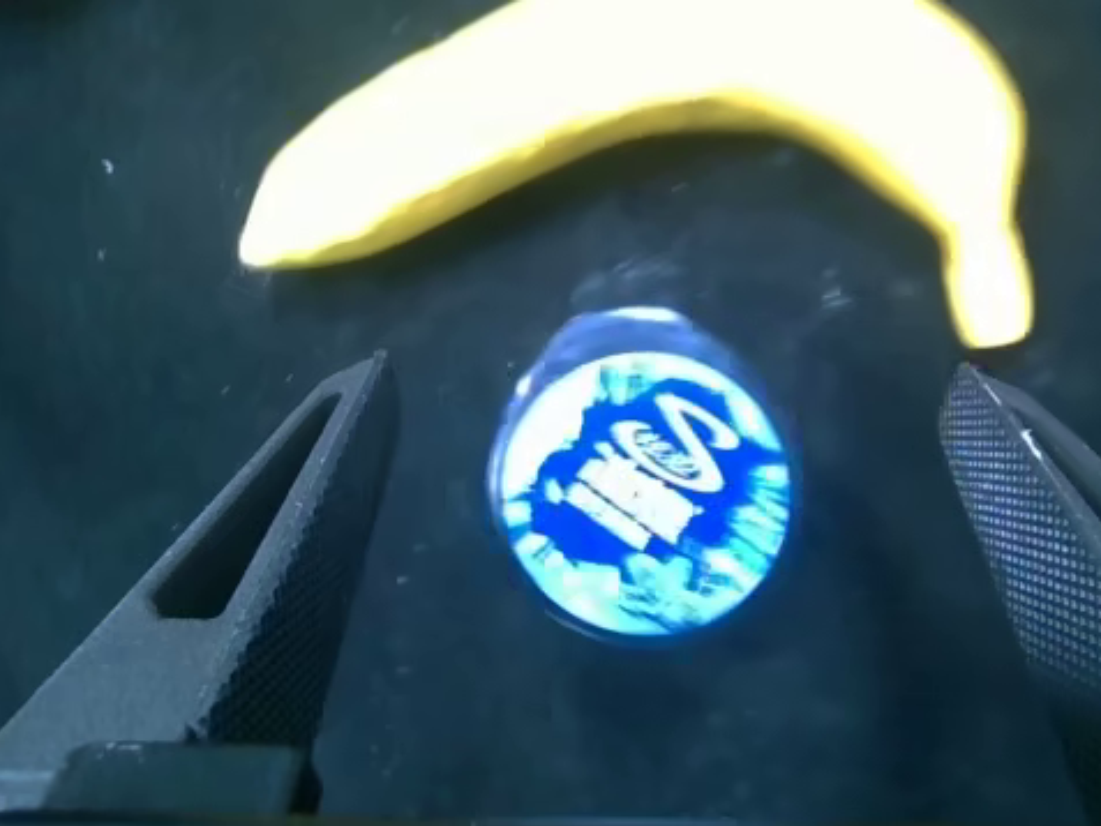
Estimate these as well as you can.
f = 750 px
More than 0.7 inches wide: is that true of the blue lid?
Yes.

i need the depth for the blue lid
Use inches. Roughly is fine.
4 inches.

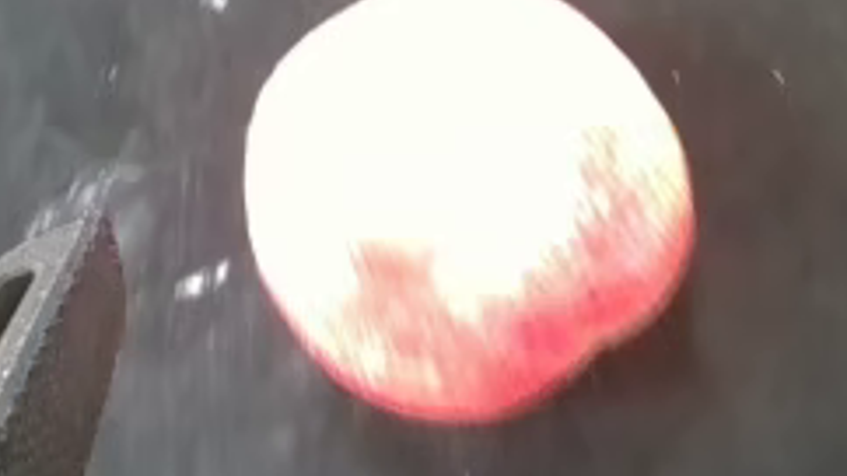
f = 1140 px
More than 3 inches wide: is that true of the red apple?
No.

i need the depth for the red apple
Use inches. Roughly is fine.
6 inches.

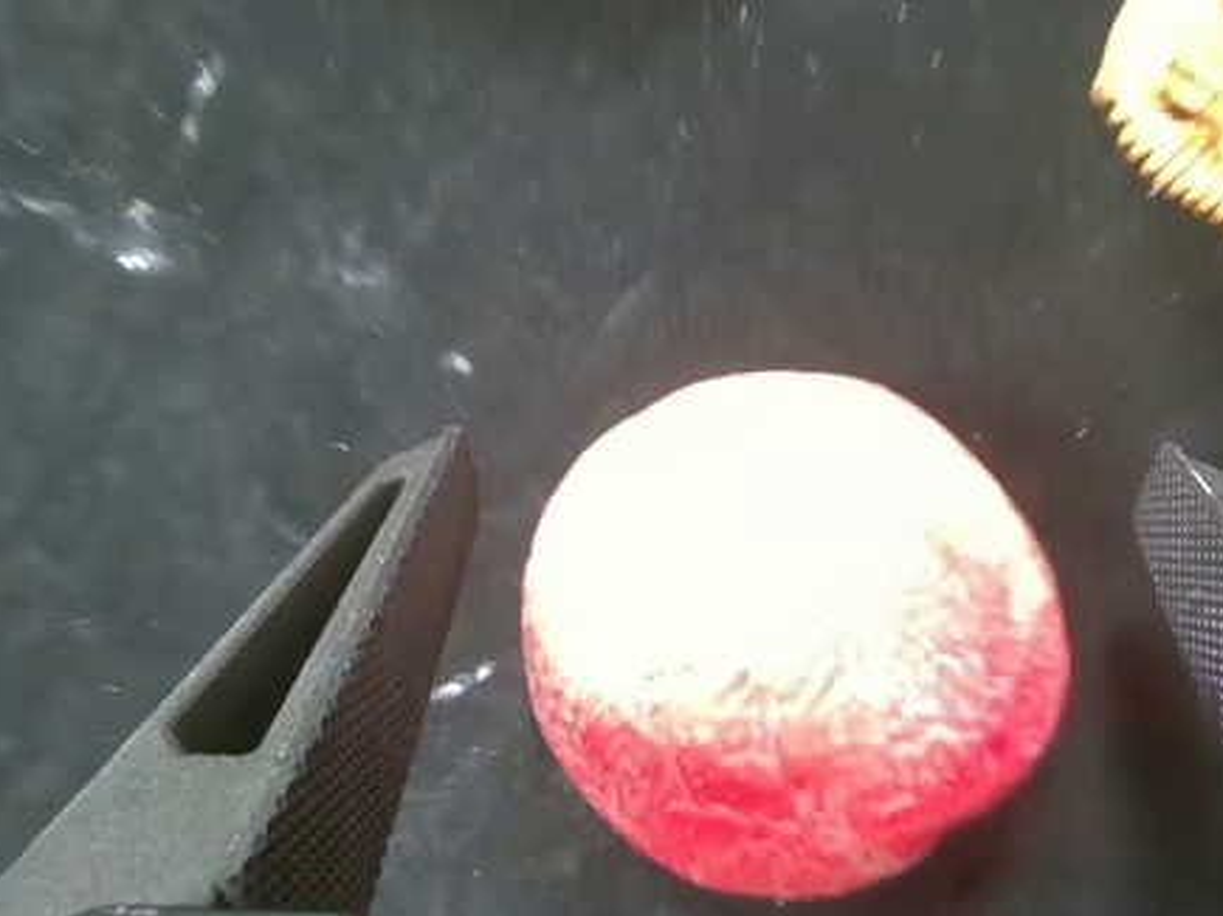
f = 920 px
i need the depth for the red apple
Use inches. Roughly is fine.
4 inches.

